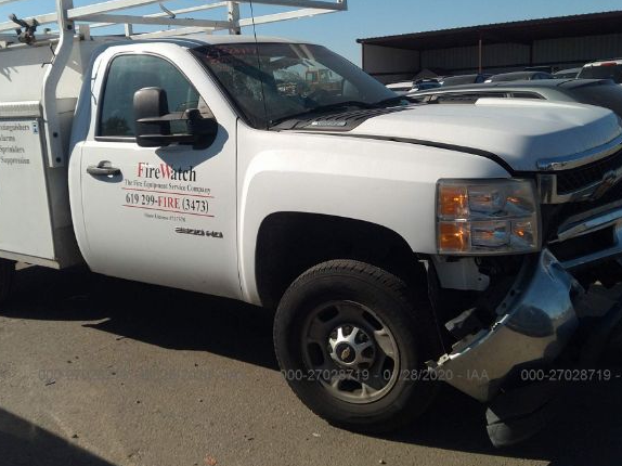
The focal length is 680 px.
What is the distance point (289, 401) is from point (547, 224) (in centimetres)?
176

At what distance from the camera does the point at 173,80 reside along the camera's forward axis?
13.6 ft

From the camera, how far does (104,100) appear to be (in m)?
4.40

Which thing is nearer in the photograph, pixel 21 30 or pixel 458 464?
pixel 458 464

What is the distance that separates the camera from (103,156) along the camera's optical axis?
14.2 ft

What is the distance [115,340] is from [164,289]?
1.23 meters

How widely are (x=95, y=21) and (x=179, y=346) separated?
2.48m

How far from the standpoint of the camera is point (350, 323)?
11.4 ft

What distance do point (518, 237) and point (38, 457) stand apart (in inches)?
102

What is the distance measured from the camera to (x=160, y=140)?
12.4 feet

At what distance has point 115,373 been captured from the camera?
173 inches

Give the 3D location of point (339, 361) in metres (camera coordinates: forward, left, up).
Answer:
(3.49, -0.14, -0.65)

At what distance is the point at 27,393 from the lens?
4.12 m

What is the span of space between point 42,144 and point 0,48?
1.26 meters

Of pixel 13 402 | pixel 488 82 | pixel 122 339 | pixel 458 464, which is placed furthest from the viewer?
pixel 488 82

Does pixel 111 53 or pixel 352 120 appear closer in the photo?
pixel 352 120

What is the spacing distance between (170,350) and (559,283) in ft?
8.98

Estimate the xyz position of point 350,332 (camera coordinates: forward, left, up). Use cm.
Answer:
(346, -20, -50)

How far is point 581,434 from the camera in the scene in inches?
139

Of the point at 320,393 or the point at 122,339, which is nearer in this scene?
the point at 320,393

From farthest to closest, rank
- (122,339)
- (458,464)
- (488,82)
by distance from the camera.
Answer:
1. (488,82)
2. (122,339)
3. (458,464)

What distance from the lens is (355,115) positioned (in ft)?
12.5

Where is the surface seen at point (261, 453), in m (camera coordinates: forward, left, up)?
(3.43, 0.25, -1.10)
